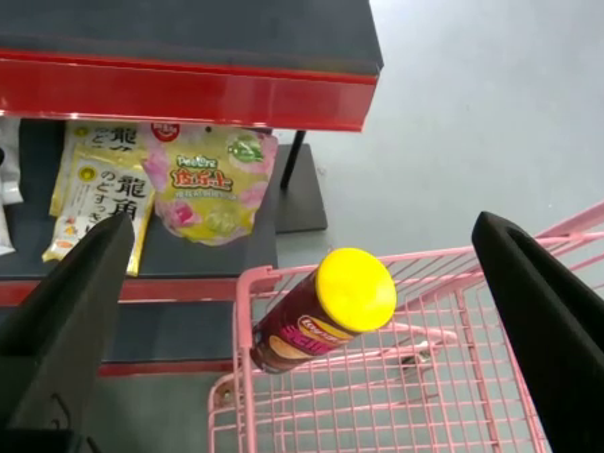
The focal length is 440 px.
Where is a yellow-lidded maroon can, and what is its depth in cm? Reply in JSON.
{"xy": [339, 305], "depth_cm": 31.9}
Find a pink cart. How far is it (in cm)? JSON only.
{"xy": [410, 403], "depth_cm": 111.1}
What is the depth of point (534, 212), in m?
1.459
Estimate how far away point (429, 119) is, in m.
1.540
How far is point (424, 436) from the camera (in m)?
1.105
